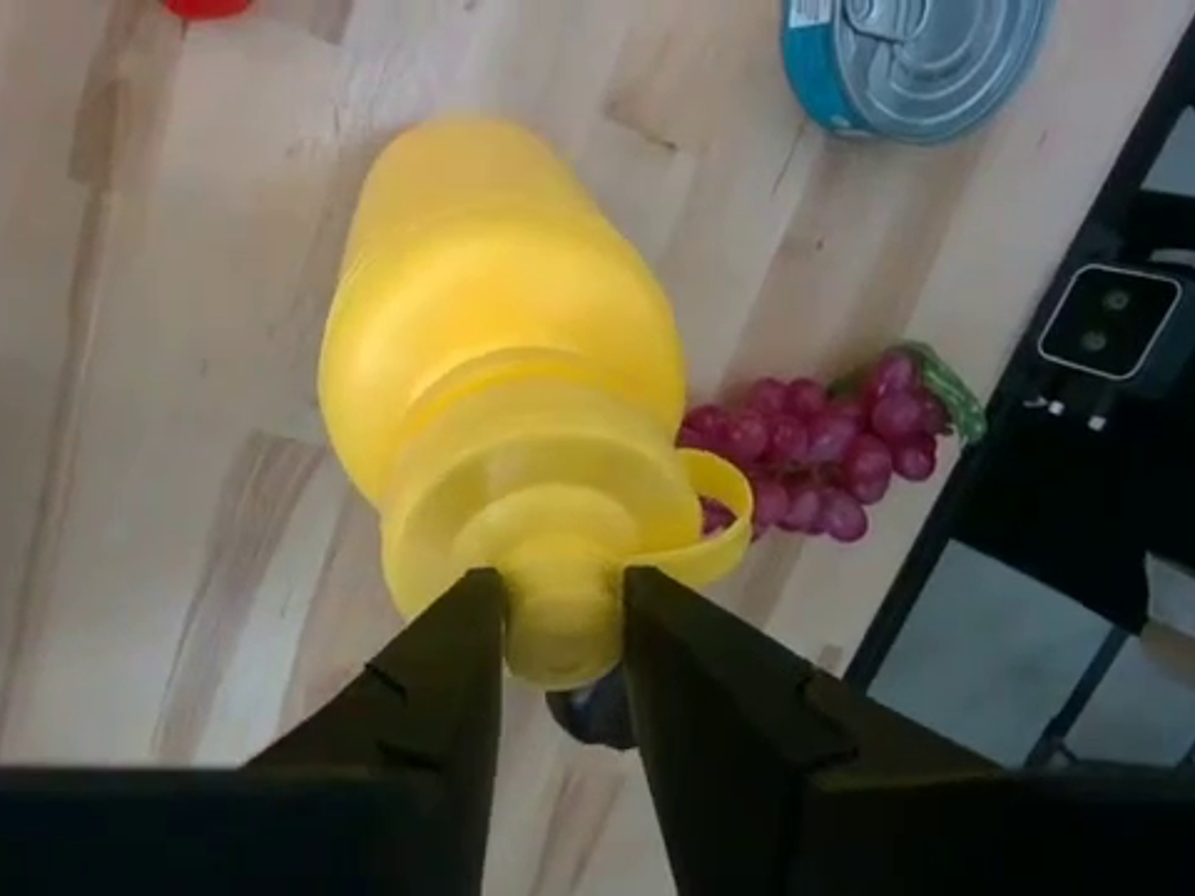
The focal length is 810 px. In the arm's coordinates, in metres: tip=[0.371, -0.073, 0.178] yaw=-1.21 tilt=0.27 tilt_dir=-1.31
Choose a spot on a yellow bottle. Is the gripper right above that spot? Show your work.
Yellow bottle: pixel (499, 357)
Going straight down, the gripper lands at: (566, 595)
Offset right in the picture ≈ -0.001 m
Offset up in the picture ≈ 0.026 m
Picture right, in the arm's axes = (cos(yaw), sin(yaw)) = (cos(-1.21), sin(-1.21)) = (0.353, -0.936)
Picture up, in the arm's axes = (-sin(yaw), cos(yaw)) = (0.936, 0.353)
Move = offset right × picture right + offset up × picture up = -0.001 × (0.353, -0.936) + 0.026 × (0.936, 0.353) = (0.024, 0.010) m
Goal = tip + move = (0.371, -0.073) + (0.024, 0.010) = (0.395, -0.063) m
Length of the move = √(0.024² + 0.010²) = 0.026 m
Lined up (within 0.02 m)? 0.026 ≥ 0.02, so no
